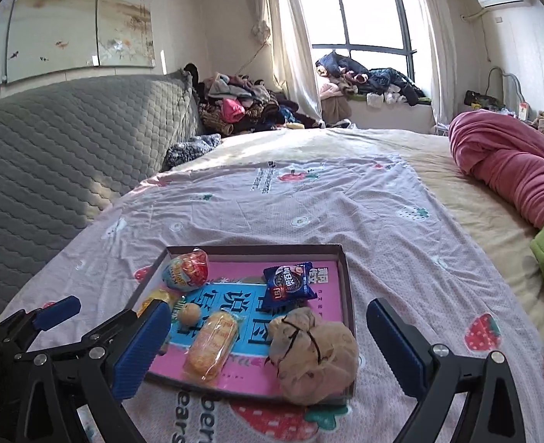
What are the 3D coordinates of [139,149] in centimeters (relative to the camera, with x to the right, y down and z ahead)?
(-62.2, -34.6, 96.0)

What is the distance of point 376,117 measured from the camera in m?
2.308

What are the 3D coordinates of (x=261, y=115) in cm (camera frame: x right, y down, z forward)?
(-7.8, -80.8, 167.7)

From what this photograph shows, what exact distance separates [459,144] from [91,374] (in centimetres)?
89.9

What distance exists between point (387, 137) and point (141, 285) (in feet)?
4.215

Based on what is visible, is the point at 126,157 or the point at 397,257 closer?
the point at 397,257

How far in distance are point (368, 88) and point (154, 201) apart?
8.385 ft

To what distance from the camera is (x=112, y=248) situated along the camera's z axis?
46.7 cm

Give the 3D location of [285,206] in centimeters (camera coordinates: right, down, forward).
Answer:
(3.0, -3.2, 51.0)

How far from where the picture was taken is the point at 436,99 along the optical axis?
1926 mm

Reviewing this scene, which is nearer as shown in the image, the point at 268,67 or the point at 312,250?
the point at 312,250

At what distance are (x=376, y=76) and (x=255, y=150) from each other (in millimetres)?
2151

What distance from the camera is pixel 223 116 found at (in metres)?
1.571

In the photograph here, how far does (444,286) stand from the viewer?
26.6 cm

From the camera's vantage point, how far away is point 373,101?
7.252ft

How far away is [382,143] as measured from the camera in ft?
3.329

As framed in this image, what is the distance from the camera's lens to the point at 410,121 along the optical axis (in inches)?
87.46

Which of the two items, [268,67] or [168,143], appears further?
[268,67]

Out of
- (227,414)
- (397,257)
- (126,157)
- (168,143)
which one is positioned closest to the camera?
(227,414)

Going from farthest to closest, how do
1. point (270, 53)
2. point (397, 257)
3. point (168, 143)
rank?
point (270, 53) > point (168, 143) > point (397, 257)

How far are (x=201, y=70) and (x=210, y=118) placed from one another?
3.262 ft

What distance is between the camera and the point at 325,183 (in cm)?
60.3

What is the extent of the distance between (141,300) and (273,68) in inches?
97.70
